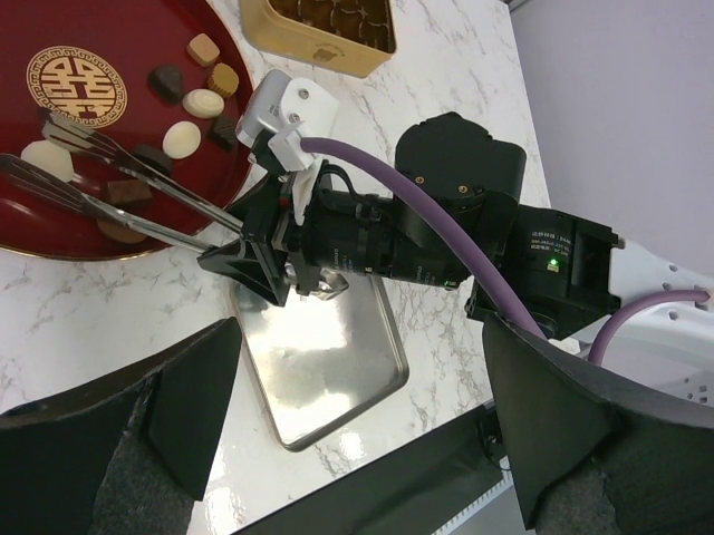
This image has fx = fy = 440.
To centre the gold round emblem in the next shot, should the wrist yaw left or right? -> Left
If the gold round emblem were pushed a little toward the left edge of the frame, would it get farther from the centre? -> Yes
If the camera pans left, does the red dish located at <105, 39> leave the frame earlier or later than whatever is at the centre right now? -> Later
